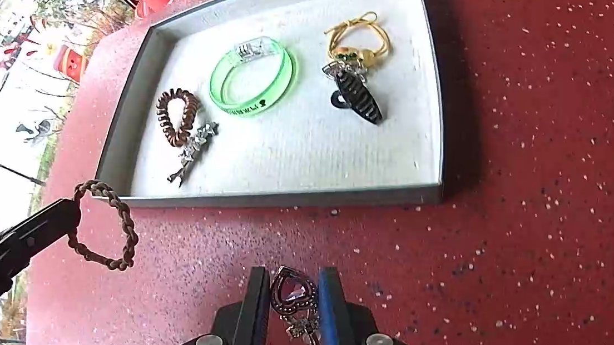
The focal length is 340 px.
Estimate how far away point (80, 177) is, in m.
0.360
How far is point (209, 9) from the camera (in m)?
0.313
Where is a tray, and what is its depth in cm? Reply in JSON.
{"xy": [305, 150], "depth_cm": 23.8}
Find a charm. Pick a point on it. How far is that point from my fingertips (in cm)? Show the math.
Where the fingertips would meet: at (294, 286), depth ≈ 12.9 cm
Charm: at (190, 153), depth ≈ 27.8 cm
Ahead = object depth - fingertip depth = 27.8 - 12.9 = 14.9 cm
Right of the fingertips ≈ -8.6 cm
Down from the fingertips ≈ -7.0 cm
Total distance = √(ahead² + right² + down²) = √(14.9² + (-8.6)² + (-7.0)²) = 18.6 cm
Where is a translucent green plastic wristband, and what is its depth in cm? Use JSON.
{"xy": [252, 50], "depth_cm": 27.9}
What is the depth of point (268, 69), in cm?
27.7
